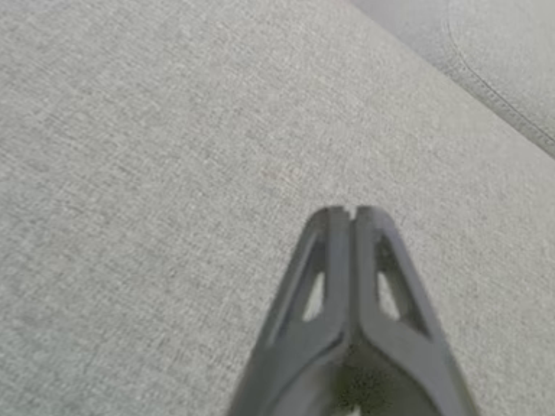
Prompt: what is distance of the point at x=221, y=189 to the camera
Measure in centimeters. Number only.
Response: 22.5

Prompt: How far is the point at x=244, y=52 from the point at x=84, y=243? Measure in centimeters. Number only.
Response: 13.0

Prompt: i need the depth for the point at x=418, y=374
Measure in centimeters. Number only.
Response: 7.4

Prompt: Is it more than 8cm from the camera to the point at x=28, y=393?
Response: Yes.

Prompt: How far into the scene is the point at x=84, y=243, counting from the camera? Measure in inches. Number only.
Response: 7.3

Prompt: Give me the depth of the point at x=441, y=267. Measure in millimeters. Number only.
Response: 261

